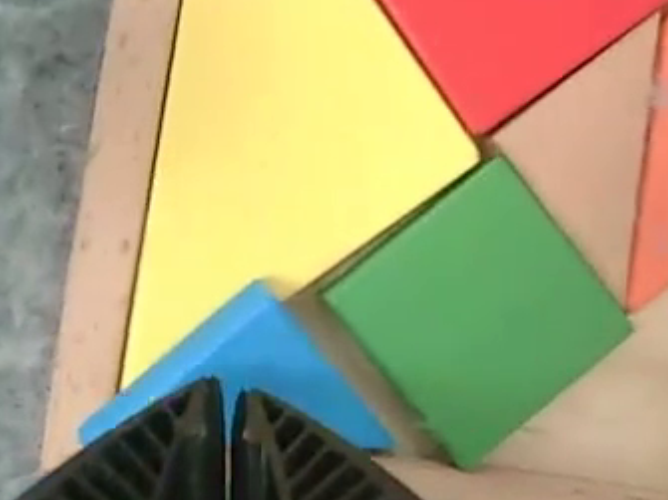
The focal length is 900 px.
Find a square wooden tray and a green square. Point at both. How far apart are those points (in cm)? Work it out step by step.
Square wooden tray: at (104, 188), depth ≈ 13.9 cm
Green square: at (473, 307), depth ≈ 14.4 cm
Gap in the image plane ≈ 6.1 cm
Depth gap = 14.4 - 13.9 = 0.5 cm
Straight-line distance = √(gap in the image plane² + depth gap²) = √(6.1² + 0.5²) = 6.1 cm
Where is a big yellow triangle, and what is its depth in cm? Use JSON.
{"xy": [278, 132], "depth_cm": 14.2}
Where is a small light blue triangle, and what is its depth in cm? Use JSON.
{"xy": [236, 361], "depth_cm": 13.5}
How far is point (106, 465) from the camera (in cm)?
10.6
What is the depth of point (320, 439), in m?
0.114
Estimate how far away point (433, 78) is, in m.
0.145
